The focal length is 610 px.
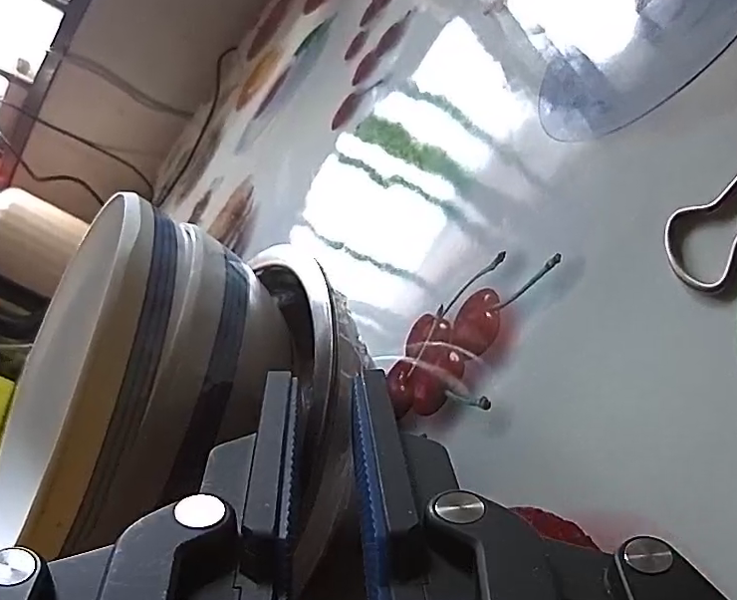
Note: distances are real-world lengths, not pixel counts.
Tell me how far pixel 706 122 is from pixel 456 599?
0.106 meters

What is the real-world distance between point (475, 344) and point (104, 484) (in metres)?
0.094

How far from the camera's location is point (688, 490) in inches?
3.55

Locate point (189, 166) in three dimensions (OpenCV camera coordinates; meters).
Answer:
(-0.182, -0.135, 0.597)

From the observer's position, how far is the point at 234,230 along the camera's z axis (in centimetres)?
37.2

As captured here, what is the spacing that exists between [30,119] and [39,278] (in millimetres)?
295

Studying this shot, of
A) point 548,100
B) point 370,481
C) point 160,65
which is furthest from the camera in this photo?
point 160,65

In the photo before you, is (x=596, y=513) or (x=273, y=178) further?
(x=273, y=178)

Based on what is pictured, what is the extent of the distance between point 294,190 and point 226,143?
0.219 meters

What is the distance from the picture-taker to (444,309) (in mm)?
171

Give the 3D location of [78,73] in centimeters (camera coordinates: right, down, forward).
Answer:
(-39.7, -30.6, 73.1)

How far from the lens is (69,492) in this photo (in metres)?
0.101

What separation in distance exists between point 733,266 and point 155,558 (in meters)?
0.105

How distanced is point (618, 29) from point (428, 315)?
9.7 centimetres

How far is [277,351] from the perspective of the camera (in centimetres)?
13.3

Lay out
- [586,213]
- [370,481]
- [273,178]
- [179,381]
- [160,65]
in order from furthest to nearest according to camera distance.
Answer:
[160,65]
[273,178]
[586,213]
[179,381]
[370,481]

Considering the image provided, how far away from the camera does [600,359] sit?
11.9 cm

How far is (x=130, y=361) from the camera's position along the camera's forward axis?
10.2 cm

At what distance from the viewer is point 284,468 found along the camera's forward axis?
0.303 ft

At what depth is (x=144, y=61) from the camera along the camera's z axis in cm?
72.8

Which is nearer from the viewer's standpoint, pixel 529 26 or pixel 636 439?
pixel 636 439

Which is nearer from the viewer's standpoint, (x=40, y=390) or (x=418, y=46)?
(x=40, y=390)

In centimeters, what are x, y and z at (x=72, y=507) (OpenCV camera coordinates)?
(-5.5, 4.1, 10.2)
